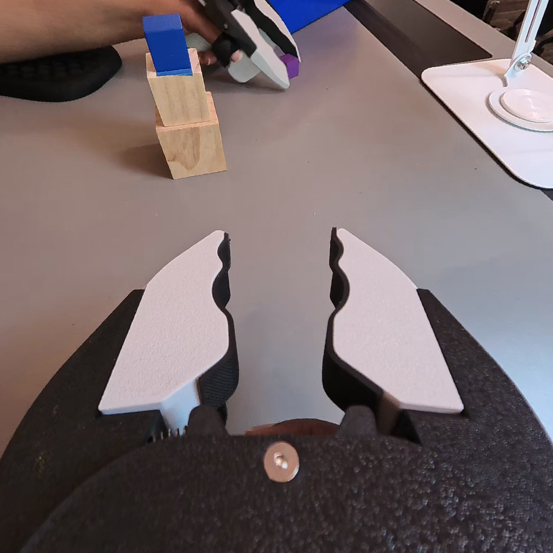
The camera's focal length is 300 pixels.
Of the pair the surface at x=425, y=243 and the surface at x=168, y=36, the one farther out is the surface at x=425, y=243.
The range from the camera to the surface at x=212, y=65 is 37.7 cm.
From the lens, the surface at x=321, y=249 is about 23.9 cm away.
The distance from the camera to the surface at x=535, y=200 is 26.3 cm.
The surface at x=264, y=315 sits 21.3 cm from the camera.
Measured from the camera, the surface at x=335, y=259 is 11.7 cm away.
